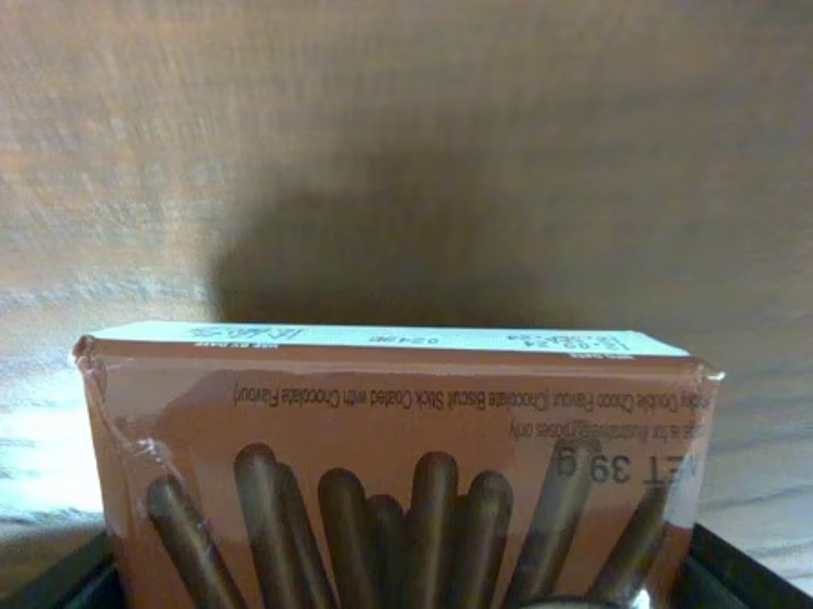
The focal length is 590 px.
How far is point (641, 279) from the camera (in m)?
0.10
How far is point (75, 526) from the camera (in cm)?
11.0
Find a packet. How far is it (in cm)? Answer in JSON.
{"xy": [395, 489], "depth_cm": 6.9}
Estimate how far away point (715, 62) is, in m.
0.09
